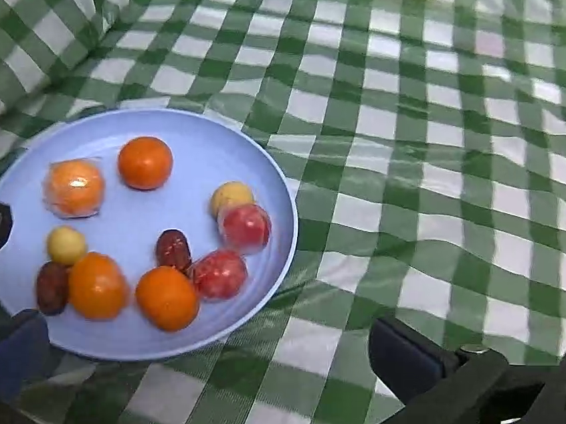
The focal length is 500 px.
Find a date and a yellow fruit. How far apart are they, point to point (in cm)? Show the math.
Date: pixel (51, 283), depth ≈ 28.0 cm
Yellow fruit: pixel (233, 193), depth ≈ 32.4 cm
Gap in the image plane ≈ 12.0 cm
Depth gap = 32.4 − 28.0 = 4.4 cm
Total distance = √(gap in the image plane² + depth gap²) = √(12.0² + 4.4²) = 12.8 cm
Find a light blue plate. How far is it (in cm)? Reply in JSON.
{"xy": [211, 154], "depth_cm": 36.2}
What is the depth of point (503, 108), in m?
0.41
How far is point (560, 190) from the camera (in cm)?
34.9
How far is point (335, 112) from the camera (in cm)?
41.2
